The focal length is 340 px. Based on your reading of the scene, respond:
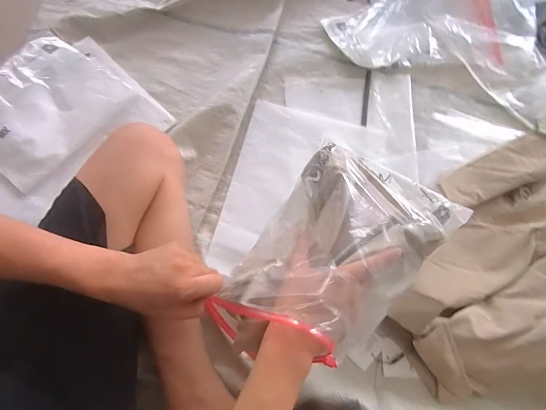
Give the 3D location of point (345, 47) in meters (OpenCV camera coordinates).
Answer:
(0.168, -0.362, 0.774)

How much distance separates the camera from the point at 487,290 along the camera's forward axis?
0.60 m

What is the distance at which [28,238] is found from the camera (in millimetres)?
390

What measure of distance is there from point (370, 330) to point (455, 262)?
0.29m

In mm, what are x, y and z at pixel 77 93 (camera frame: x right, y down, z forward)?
(-411, -234, 706)

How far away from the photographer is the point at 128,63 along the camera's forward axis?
760 millimetres

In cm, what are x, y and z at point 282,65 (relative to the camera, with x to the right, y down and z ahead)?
(2.2, -32.6, 78.7)

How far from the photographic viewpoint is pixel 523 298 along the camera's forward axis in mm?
591

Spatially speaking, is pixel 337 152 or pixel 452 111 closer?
pixel 337 152

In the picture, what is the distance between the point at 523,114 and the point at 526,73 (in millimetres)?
100

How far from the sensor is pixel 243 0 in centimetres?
80.1

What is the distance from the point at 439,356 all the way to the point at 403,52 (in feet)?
2.10

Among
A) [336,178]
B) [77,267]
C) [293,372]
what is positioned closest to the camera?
[293,372]

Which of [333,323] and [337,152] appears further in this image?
[337,152]

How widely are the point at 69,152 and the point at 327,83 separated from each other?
0.57 meters

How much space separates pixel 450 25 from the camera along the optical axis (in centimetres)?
79.2

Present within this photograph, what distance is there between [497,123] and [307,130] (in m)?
0.43

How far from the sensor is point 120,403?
47.5 cm

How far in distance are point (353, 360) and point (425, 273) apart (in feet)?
0.66

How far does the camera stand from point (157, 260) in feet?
1.42

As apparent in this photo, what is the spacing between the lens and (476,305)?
589 mm

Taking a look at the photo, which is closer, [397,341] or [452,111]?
[397,341]

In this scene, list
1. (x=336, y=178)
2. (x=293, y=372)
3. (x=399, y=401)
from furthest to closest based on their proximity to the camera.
(x=399, y=401) > (x=336, y=178) > (x=293, y=372)
